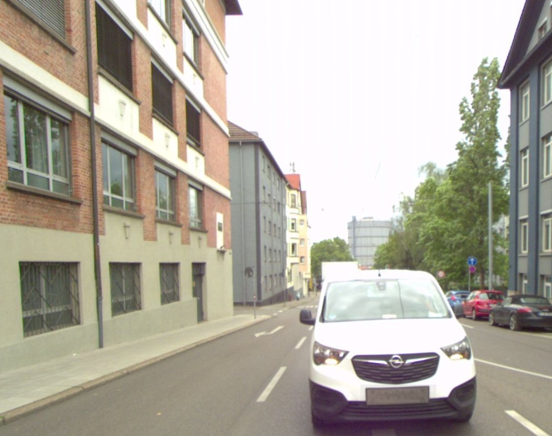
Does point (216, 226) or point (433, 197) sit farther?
point (433, 197)

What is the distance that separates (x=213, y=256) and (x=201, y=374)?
1542 centimetres

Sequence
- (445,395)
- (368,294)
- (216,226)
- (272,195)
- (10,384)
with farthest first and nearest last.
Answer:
(272,195) > (216,226) > (10,384) > (368,294) > (445,395)

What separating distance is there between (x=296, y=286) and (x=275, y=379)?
6462 cm

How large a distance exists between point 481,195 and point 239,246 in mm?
20125

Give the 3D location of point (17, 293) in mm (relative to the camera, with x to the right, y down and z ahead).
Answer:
(-5104, 1583, 10350)

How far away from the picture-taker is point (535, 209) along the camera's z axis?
79.5 feet

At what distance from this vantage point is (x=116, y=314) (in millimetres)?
14728

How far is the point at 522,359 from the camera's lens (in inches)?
390

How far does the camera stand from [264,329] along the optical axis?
21.1 metres

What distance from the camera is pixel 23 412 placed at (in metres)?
7.05

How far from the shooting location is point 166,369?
1100 cm

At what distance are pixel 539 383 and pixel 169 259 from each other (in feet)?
47.2

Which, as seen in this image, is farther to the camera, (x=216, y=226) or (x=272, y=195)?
(x=272, y=195)

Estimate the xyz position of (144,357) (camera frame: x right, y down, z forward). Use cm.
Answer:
(-327, 357, 1240)

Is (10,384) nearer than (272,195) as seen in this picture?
Yes

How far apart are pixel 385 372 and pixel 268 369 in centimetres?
621

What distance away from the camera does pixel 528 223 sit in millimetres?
25782

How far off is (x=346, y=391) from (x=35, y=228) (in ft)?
29.8

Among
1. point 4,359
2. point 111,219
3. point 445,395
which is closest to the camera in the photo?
point 445,395

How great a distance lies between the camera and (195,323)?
21646mm

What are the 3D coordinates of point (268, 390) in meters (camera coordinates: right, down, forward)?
(-0.10, 2.91, 7.87)

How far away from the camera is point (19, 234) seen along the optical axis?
1064 centimetres
